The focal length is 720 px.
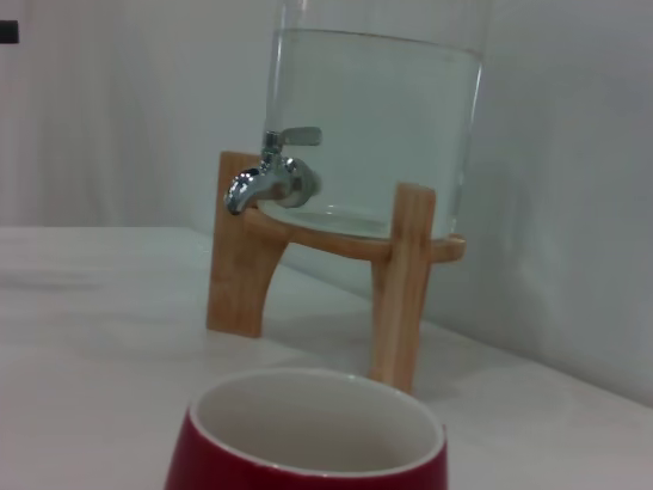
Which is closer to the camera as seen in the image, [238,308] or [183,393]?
[183,393]

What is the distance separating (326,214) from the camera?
49.2 cm

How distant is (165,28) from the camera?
103.2 centimetres

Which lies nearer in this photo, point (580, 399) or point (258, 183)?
point (258, 183)

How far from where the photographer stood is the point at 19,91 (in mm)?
1458

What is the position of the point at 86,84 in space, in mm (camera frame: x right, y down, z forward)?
(-399, -267, 1232)

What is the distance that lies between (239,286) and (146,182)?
0.576 m

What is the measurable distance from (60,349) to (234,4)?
21.62 inches

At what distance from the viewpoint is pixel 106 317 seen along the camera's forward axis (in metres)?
0.584

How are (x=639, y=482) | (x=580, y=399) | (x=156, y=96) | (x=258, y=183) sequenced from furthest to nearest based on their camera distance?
(x=156, y=96), (x=580, y=399), (x=258, y=183), (x=639, y=482)

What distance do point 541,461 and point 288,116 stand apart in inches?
10.71

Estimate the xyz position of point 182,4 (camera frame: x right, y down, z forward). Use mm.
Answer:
(-194, -325, 996)

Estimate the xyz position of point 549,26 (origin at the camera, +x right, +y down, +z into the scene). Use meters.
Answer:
(0.180, -0.176, 0.583)

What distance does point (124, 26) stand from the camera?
44.11 inches

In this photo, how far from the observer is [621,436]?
474 millimetres

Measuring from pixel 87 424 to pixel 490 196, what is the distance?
0.387 meters

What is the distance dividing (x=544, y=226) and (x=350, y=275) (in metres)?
0.256

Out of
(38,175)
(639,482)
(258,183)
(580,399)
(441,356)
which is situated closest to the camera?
(639,482)

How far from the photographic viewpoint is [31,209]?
143.4cm

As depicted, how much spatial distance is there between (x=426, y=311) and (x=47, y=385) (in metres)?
0.365

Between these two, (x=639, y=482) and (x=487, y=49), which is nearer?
(x=639, y=482)

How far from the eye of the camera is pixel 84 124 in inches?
49.15

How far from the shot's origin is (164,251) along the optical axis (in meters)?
0.851
